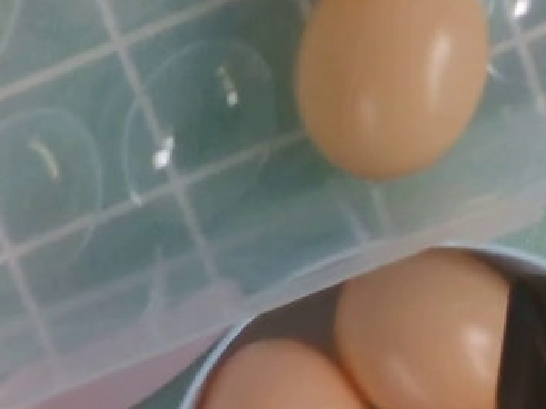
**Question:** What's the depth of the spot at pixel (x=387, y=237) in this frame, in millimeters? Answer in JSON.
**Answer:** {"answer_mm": 257}

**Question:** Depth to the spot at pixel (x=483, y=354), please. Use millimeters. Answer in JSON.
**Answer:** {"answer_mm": 224}

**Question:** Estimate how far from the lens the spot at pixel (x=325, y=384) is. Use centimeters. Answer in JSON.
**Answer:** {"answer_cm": 23.1}

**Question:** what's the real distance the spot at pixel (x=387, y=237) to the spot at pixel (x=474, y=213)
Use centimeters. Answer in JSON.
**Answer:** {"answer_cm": 2.4}

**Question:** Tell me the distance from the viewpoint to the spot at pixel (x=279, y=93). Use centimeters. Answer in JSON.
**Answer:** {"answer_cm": 24.6}

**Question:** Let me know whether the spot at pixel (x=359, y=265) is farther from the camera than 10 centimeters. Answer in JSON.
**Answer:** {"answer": true}

